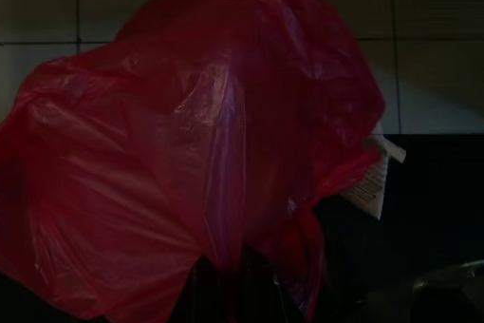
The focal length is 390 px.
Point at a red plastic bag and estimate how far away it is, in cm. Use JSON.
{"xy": [178, 142], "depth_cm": 10.6}
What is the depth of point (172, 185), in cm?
11.0
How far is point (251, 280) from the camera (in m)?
0.087
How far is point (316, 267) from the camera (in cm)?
12.9
